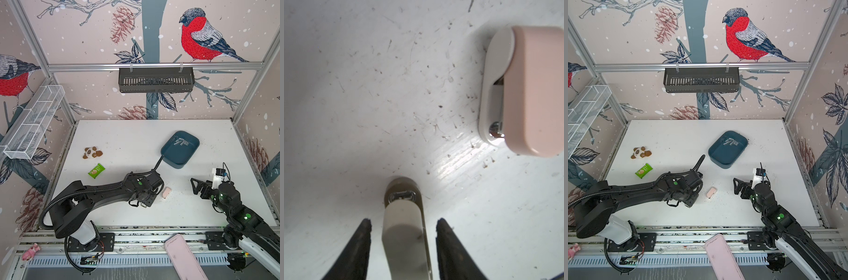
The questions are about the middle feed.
Fingertips to the cream stapler @ column 402, row 232, what's the distance? Reply in plain English.
Answer: approx 1.7 cm
